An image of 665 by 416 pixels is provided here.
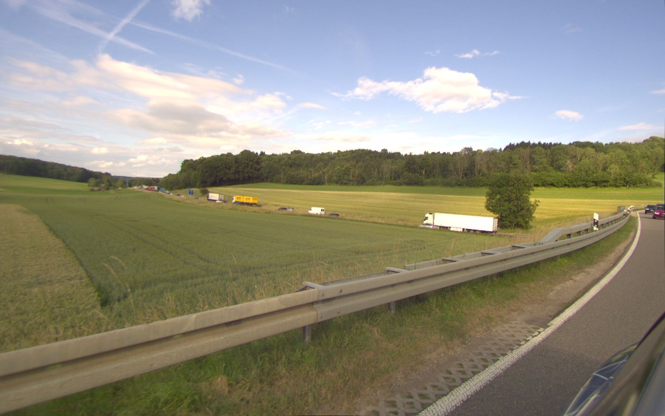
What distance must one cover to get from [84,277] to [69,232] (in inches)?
846

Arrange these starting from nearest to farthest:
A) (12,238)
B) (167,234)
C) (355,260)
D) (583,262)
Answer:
(583,262) < (355,260) < (12,238) < (167,234)

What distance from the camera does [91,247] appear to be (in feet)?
107

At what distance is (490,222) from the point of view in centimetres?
7320

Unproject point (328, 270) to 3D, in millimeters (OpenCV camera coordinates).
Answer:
(29, 5325, 28795)

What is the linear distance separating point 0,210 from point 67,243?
173 feet

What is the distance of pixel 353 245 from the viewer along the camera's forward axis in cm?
4511

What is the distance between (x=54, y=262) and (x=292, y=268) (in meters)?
18.7

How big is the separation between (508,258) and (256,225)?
6106 centimetres

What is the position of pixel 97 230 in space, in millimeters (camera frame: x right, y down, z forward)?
(-28999, 3171, 43209)

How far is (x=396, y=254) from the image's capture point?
38.5 m

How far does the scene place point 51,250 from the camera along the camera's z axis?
31.5m

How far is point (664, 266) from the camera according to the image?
27.6 feet

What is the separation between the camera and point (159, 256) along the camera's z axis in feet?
97.9

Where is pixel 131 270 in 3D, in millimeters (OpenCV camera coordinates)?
(-14205, 4608, 24895)

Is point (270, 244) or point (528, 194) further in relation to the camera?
point (528, 194)

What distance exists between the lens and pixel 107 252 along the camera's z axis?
30754mm

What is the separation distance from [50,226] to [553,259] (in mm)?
58324

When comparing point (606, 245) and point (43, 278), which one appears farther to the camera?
point (43, 278)

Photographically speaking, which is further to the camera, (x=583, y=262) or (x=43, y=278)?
(x=43, y=278)

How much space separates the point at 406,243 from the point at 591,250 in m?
39.2

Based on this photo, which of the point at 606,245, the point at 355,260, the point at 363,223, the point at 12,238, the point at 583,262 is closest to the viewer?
the point at 583,262

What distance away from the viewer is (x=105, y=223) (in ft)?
164
